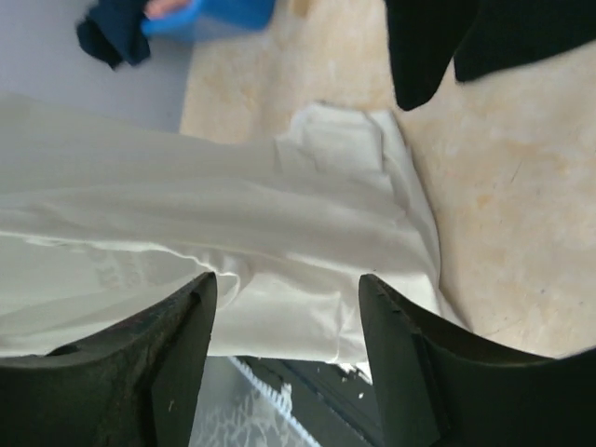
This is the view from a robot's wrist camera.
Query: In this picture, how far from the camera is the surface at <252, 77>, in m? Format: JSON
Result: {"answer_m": 0.552}
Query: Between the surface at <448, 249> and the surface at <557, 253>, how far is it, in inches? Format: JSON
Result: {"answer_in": 3.3}
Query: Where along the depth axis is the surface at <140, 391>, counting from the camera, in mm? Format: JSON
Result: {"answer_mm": 71}
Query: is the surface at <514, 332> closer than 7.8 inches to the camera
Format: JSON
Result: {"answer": false}
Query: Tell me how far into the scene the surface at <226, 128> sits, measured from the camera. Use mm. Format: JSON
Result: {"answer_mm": 601}
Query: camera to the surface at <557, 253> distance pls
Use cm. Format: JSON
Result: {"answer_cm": 27.7}
